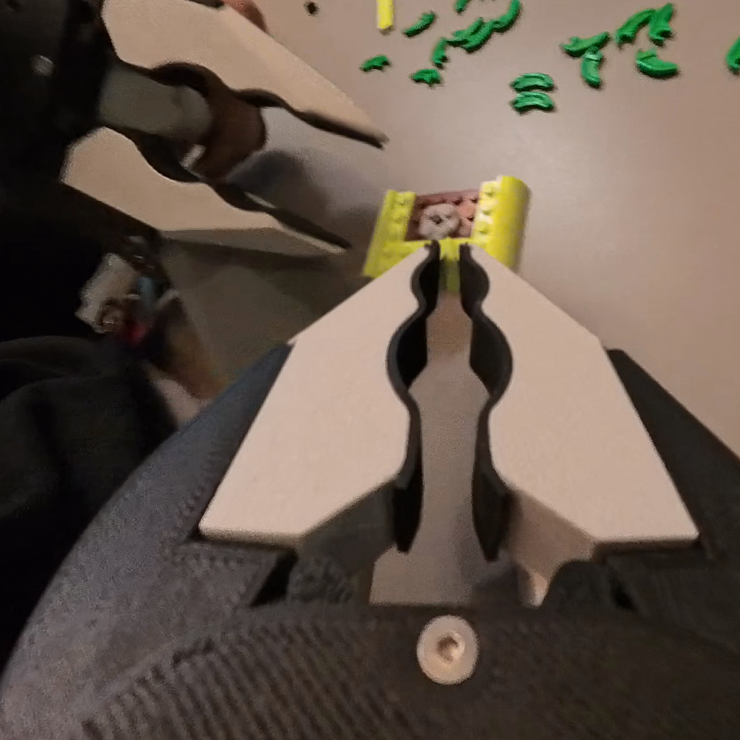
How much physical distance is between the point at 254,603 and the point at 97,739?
0.053 feet

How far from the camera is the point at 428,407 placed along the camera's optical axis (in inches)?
7.03

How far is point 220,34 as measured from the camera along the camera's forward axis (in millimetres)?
159

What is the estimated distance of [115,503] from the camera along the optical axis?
3.06 inches

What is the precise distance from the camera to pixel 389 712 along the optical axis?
51mm

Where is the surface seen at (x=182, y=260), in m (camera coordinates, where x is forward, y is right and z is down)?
(0.303, -0.102, -0.065)

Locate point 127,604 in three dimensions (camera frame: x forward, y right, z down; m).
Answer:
(0.067, -0.026, 0.025)

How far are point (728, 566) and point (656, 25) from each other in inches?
7.56

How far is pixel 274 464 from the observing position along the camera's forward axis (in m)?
0.078

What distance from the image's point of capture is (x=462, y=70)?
0.718 ft

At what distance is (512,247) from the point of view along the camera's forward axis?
172 millimetres

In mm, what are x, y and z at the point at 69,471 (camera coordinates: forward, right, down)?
(240, -118, 37)

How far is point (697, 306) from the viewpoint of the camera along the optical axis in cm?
13.3

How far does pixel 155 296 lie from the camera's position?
13.90 inches
